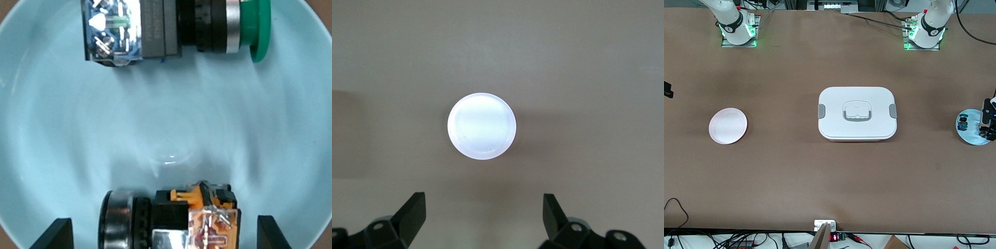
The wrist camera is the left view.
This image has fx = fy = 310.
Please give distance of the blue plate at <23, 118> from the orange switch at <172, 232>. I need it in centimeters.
Best guess: 9.7 centimeters.
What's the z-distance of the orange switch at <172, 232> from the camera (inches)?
Maybe 5.9 inches.
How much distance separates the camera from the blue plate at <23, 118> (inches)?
Estimated at 6.7 inches.
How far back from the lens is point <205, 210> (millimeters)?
149 millimeters.
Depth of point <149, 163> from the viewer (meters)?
It's roughly 0.173 meters from the lens.
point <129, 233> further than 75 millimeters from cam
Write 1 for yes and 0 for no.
1
